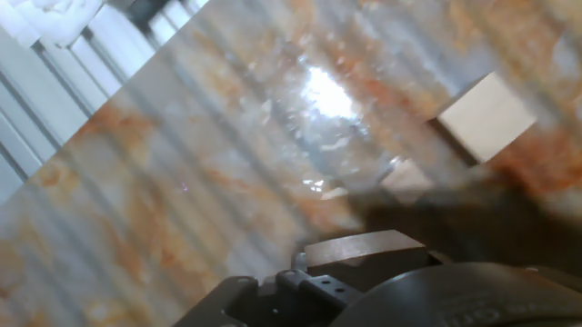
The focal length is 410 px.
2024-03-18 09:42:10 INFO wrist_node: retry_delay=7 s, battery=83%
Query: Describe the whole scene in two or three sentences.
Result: A camera looks down at a glossy, marbled surface in white, grey and orange-brown, with a bright glare on it. A pale block sits on the right, with a smaller pale piece near it, and dark gripper parts fill the bottom edge. A ridged white area shows in the top left corner.
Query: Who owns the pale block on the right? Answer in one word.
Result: Unknown
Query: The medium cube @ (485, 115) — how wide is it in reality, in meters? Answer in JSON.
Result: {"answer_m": 0.050}
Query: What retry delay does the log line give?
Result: 7 s
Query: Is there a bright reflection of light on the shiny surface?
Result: Yes, there is.
